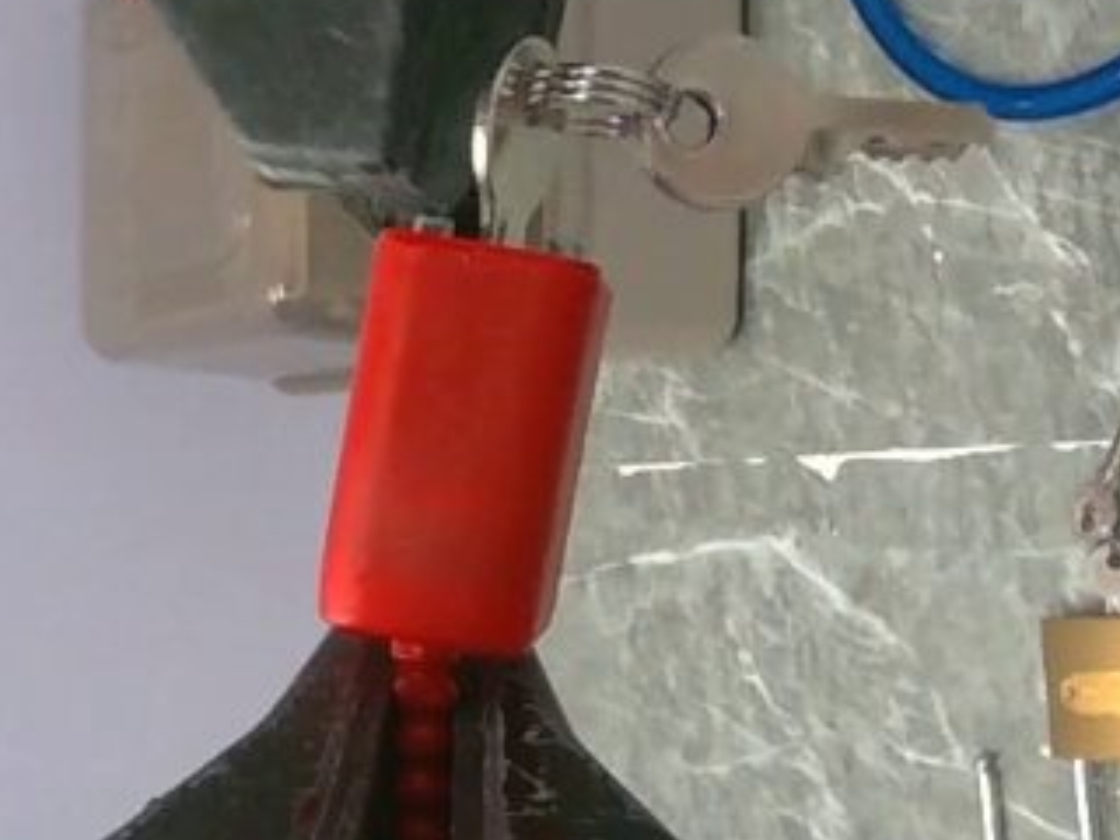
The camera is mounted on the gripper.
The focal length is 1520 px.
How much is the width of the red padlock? 1.8 centimeters
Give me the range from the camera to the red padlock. 11.2 centimeters
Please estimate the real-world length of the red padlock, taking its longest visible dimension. 3.0 centimeters
